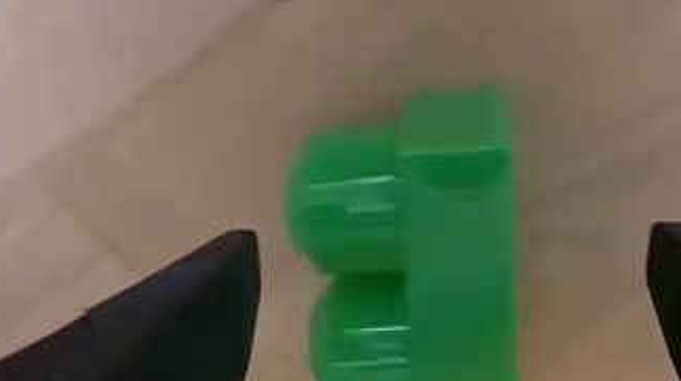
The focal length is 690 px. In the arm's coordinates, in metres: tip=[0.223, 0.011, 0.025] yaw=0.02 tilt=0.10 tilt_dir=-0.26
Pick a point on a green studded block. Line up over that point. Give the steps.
Green studded block: at (418, 270)
Going straight down, the gripper lands at: (443, 262)
Error right in the image: about -0.003 m
Error up in the image: about -0.002 m
Image right, in the arm's axes = (cos(yaw), sin(yaw)) = (cos(0.02), sin(0.02)) = (1.000, 0.020)
Image up, in the arm's axes = (-sin(yaw), cos(yaw)) = (-0.020, 1.000)
Move = error right * image right + error up * image up = -0.003 * (1.000, 0.020) + (-0.002) * (-0.020, 1.000) = (-0.003, -0.002) m
Goal = tip + move = (0.223, 0.011) + (-0.003, -0.002) = (0.220, 0.009) m
Distance to move = sqrt((-0.003)^2 + (-0.002)^2) = 0.004 m
Lined up before moving (within 0.02 m)? 0.004 < 0.02, so yes
